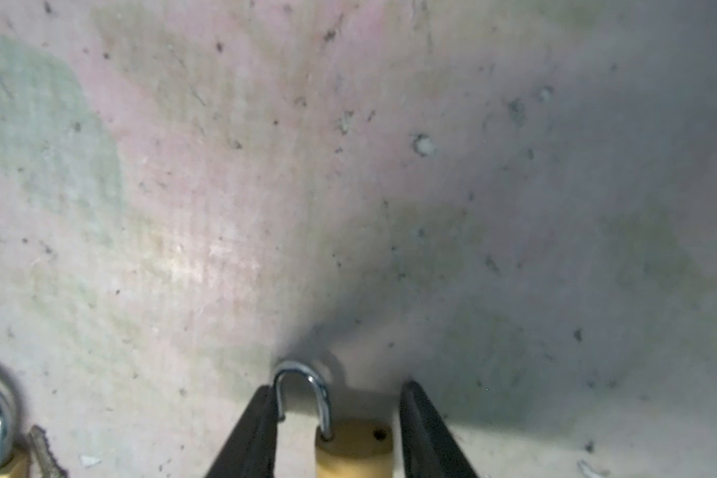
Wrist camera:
Operator: Can you tell me the distance from the gripper's fingers to the padlock (centimeters)?
Robot: 1.4 centimetres, roughly.
